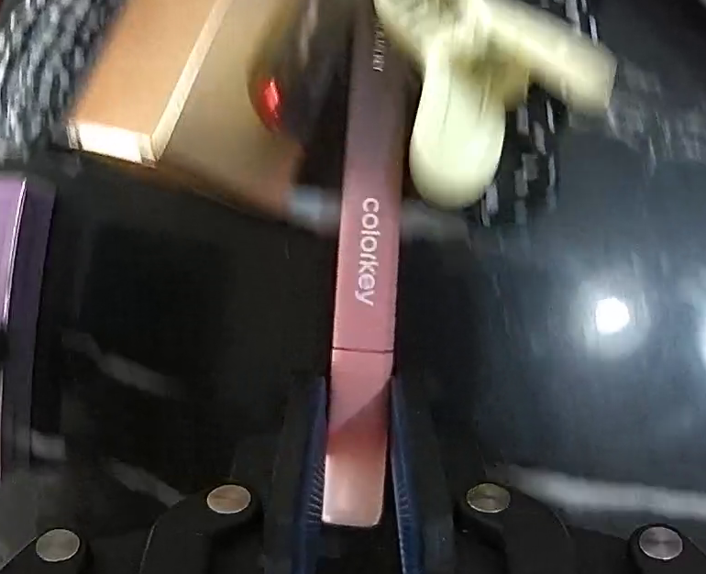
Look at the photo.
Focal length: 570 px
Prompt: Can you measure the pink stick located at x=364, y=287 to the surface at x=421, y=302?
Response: 1.7 cm

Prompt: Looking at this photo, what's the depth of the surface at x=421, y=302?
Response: 13.1 cm

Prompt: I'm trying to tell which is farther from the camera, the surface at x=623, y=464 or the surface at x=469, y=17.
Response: the surface at x=623, y=464

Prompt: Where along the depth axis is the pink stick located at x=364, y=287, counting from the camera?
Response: 12.1 cm

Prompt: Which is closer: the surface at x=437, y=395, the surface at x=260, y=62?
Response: the surface at x=260, y=62

